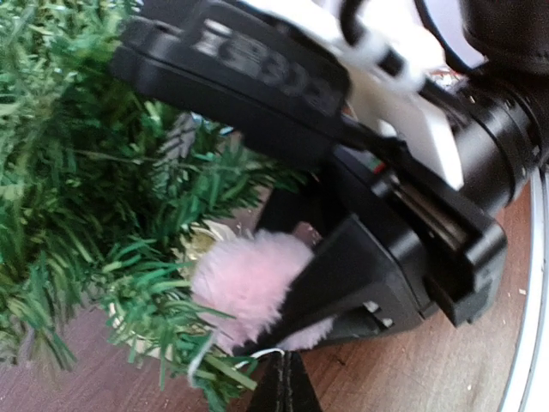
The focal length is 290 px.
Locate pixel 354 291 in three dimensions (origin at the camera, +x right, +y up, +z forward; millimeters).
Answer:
(21, -22, 79)

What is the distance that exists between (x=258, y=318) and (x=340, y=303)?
0.097 feet

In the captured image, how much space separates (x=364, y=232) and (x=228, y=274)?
50mm

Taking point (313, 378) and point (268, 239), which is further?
point (313, 378)

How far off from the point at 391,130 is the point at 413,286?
0.055 m

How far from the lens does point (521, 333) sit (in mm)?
150

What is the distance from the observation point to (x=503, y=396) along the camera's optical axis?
12.7cm

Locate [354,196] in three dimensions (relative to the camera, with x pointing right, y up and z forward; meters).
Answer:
(0.024, 0.006, 0.091)

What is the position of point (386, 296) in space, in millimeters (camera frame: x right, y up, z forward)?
(32, -25, 81)

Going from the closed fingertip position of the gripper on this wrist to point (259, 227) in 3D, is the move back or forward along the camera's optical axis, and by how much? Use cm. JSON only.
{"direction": "forward", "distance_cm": 3.3}

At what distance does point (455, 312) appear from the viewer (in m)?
0.075

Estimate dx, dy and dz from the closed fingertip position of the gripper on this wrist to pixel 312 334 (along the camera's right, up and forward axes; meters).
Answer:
(0.011, 0.007, 0.012)

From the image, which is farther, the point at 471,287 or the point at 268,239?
the point at 268,239

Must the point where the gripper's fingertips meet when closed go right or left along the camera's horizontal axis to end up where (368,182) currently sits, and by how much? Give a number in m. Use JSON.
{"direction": "right", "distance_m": 0.027}

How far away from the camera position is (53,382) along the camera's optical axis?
20.5cm

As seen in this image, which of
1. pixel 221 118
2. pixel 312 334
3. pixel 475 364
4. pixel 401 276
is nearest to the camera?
pixel 221 118

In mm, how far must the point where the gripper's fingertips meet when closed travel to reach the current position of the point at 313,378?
106

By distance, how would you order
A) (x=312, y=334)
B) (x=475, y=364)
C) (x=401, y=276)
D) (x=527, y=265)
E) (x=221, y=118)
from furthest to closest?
(x=527, y=265) → (x=475, y=364) → (x=312, y=334) → (x=401, y=276) → (x=221, y=118)

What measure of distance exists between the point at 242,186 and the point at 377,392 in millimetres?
157

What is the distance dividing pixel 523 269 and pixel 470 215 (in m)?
0.195

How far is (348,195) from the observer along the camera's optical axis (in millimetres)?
93

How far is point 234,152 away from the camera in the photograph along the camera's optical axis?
0.369ft

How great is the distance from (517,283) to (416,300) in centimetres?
17.0

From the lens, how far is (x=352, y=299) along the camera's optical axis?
81 mm

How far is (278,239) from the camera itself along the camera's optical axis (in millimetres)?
113

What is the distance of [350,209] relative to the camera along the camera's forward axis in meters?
0.089

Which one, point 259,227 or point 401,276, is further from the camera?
point 259,227
